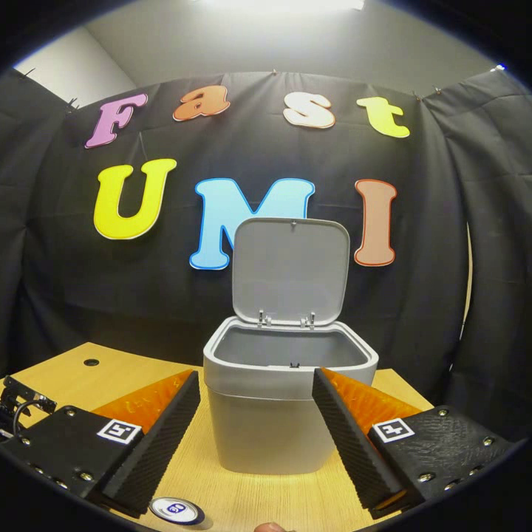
Quick check: is the lid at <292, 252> more than 12 cm wide? Answer yes or no.

Yes

Picture-wise, does getting the lid to the grey plastic bin at <285, 333> require moving it down or up?

Down

